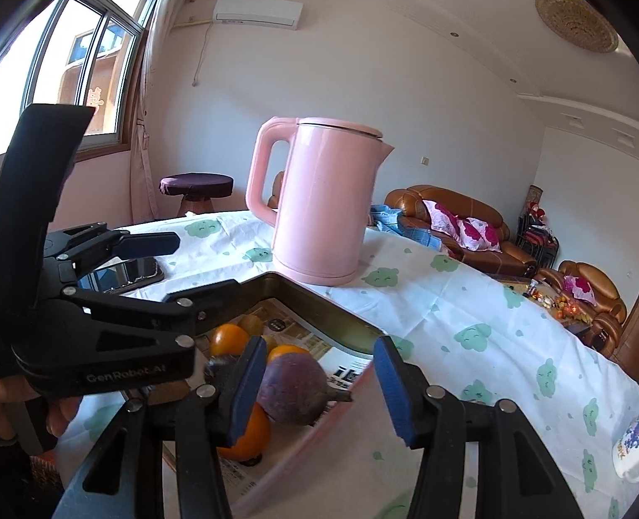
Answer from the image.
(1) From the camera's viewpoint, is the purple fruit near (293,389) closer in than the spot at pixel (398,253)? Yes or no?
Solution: Yes
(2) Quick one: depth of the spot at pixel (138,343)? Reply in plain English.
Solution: In camera coordinates, the spot at pixel (138,343) has a depth of 7.9 centimetres.
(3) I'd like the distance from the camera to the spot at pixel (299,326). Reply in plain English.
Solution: The spot at pixel (299,326) sits 27.0 centimetres from the camera.
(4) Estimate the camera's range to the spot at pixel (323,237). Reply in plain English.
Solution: From where the picture was taken, the spot at pixel (323,237) is about 34.6 centimetres away.
